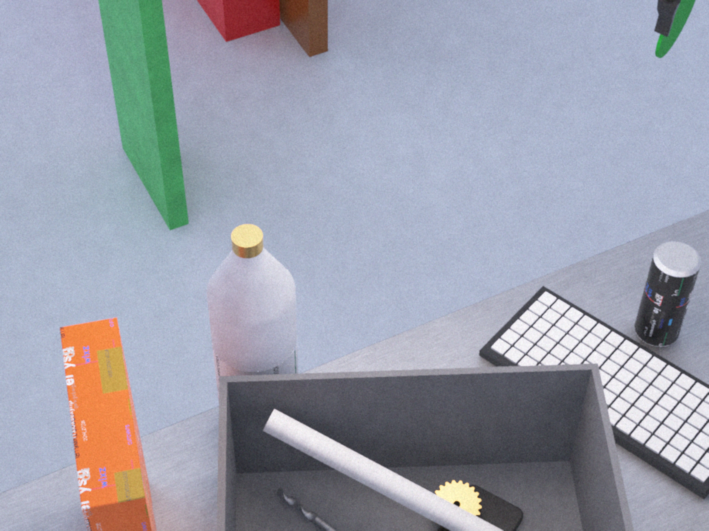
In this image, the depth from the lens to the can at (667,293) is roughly 5 feet.
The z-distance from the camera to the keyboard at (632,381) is 5 feet.
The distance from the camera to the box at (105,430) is 4 feet.
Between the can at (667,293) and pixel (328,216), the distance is 4 feet.
